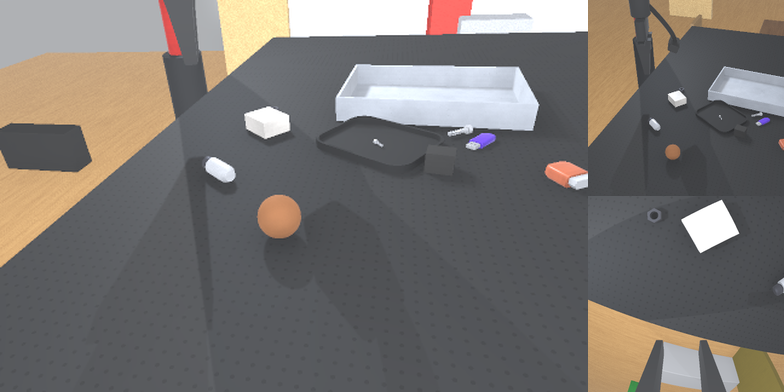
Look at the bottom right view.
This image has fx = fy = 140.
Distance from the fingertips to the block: 12.2 centimetres.
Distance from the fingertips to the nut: 15.0 centimetres.
